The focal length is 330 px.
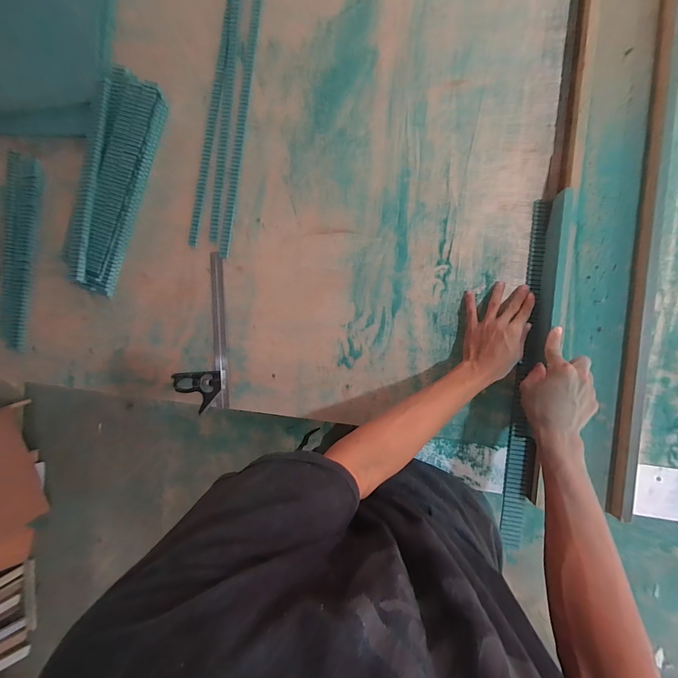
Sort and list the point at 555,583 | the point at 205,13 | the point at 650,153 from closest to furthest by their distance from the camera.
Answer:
the point at 555,583
the point at 650,153
the point at 205,13

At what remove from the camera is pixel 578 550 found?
35.7 cm

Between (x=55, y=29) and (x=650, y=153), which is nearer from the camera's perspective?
(x=650, y=153)

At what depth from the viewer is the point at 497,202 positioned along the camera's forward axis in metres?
0.58

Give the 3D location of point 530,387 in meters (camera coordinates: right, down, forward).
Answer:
(0.277, 0.070, 0.480)

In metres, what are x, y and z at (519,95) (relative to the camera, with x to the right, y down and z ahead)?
(0.311, -0.420, 0.573)

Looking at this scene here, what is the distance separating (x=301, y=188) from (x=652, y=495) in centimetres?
78.9

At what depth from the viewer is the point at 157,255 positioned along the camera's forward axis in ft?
2.11

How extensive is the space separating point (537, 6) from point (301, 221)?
0.54 m

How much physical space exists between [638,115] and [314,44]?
0.57 metres

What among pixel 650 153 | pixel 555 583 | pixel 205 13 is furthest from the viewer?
pixel 205 13

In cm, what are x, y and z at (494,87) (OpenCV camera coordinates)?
(27.1, -43.9, 58.0)

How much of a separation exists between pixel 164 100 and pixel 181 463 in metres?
1.31

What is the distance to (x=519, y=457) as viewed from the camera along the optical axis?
0.57 m

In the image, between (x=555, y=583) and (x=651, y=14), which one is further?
(x=651, y=14)

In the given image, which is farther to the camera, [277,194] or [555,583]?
[277,194]

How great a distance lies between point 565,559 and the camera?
14.28 inches

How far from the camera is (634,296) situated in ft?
1.73

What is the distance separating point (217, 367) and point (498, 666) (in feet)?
1.83

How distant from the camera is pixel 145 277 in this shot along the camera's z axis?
653 mm

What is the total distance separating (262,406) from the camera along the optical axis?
0.63 metres

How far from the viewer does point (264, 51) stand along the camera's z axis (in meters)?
0.63

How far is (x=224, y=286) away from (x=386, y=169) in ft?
1.23
